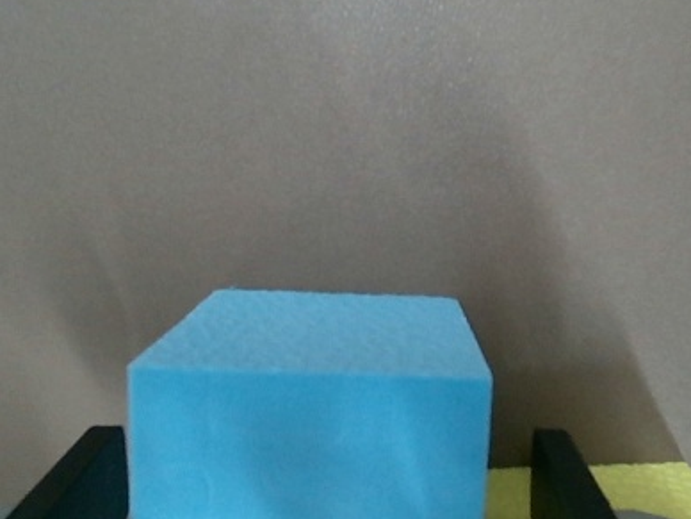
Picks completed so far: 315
Q1. Camera-to-surface at 241,343 range?
A1. around 12.9 centimetres

Q2. Which one is more distant from the lens: the surface at 549,396 or the blue cube at 308,475?
A2. the surface at 549,396

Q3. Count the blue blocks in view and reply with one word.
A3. One

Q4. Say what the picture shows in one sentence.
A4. The picture shows a close view of a blue block between two dark gripper fingers, against a plain grey-brown surface.

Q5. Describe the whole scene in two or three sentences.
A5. A bright blue block with a slightly textured top sits between two dark gripper fingers at the bottom of the view. Behind it is a plain grey-brown surface with soft shadows. Part of something yellow shows in the lower right corner.

Q6. distance camera the surface at 292,75
A6. around 16.2 centimetres

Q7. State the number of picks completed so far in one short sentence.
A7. So far, 315 picks have been completed.

Q8. Find the distance between the surface at 113,234 and the blue cube at 308,475.
A8. around 8.6 centimetres

